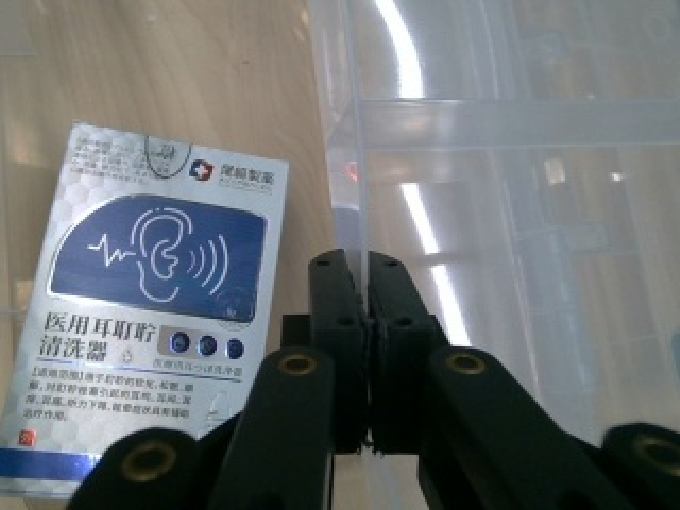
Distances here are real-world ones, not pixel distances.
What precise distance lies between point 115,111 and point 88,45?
3.5cm

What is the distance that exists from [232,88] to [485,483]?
0.22 m

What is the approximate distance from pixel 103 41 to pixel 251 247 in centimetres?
12.2

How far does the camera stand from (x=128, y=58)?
0.22 m

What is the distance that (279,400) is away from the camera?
0.06m

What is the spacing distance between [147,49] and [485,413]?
230mm

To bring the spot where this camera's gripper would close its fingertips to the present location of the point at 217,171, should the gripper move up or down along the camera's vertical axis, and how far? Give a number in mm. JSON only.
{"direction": "up", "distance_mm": 47}

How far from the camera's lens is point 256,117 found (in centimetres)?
23.4

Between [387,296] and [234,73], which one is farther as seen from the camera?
[234,73]

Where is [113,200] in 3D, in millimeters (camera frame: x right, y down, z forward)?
(-104, -25, 205)

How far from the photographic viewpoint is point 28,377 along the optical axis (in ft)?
0.61

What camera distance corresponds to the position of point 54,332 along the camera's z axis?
192 millimetres

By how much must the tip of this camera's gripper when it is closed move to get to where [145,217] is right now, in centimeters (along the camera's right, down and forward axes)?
(-9.2, -2.4, 9.5)

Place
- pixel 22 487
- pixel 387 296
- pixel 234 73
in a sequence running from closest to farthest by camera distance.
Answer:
1. pixel 387 296
2. pixel 22 487
3. pixel 234 73

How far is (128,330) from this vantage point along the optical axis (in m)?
0.20

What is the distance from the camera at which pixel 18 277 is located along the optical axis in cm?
18.9

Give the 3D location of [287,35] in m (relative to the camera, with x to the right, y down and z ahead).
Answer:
(-0.028, -0.119, 0.247)

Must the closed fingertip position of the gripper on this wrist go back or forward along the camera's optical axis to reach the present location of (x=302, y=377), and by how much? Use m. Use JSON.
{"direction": "back", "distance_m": 0.043}

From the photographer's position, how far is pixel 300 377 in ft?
0.23

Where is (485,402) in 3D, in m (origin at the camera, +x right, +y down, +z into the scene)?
(0.020, 0.020, 0.065)

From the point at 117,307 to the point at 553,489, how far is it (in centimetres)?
19.3

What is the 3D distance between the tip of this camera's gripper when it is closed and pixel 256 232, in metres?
0.12

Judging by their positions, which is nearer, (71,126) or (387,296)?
(387,296)

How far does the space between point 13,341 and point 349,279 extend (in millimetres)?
165

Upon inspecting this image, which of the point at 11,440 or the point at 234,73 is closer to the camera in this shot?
the point at 11,440

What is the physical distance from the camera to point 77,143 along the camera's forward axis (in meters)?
0.20

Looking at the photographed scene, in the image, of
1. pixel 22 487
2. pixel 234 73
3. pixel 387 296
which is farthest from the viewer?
pixel 234 73
